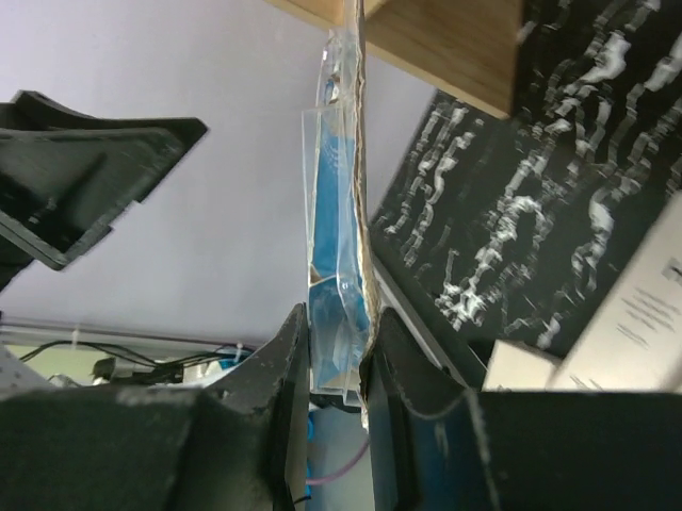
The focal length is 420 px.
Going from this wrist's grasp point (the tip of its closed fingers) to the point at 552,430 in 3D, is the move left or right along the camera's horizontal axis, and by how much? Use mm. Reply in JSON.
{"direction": "right", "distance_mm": 17}

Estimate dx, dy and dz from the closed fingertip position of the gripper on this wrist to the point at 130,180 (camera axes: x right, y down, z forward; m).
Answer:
(-0.105, -0.059, 0.057)

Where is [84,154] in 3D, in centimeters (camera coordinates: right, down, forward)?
(-12.5, -5.0, 19.7)

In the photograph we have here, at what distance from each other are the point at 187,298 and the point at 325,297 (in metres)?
0.656

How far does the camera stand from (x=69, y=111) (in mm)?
283

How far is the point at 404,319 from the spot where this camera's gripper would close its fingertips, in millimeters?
404

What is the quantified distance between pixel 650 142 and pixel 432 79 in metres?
0.193

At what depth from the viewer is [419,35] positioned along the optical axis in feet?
1.272

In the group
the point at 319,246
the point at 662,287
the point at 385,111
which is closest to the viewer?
the point at 319,246

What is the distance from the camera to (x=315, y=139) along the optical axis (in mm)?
127

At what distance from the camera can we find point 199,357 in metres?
0.760

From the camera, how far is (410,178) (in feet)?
1.932

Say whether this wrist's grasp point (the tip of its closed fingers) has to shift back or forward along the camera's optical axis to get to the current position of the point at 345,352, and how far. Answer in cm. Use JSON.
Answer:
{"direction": "back", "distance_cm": 3.4}

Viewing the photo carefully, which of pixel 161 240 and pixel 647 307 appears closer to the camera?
pixel 647 307

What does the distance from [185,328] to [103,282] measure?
6.27 inches

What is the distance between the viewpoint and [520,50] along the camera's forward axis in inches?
17.70

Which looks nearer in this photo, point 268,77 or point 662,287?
point 662,287

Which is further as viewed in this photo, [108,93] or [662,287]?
[108,93]

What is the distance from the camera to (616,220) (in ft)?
1.074

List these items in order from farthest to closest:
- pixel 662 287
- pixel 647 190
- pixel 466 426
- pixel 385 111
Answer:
1. pixel 385 111
2. pixel 647 190
3. pixel 662 287
4. pixel 466 426

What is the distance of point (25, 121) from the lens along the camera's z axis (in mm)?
268

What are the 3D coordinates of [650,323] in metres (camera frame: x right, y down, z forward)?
(0.193, 0.040, 0.261)

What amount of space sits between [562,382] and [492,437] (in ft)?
1.050

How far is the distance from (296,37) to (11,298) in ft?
1.856

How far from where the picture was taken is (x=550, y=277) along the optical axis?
0.369 metres

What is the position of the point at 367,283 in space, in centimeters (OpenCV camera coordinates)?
(0.6, 0.6, 10.9)

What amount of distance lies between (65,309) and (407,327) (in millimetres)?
538
